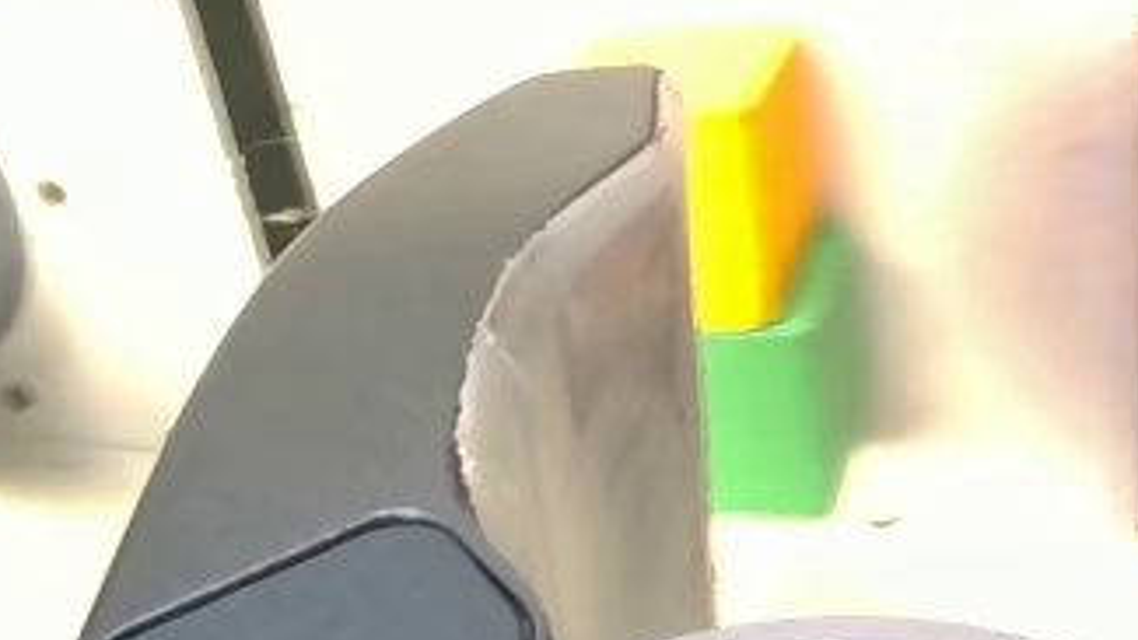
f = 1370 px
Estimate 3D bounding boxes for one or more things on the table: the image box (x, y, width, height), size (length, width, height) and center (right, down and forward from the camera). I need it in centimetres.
- green block: [700, 224, 168, 294]; [4.7, 2.4, 3.8]; [4.2, 0.6, 25.2] cm

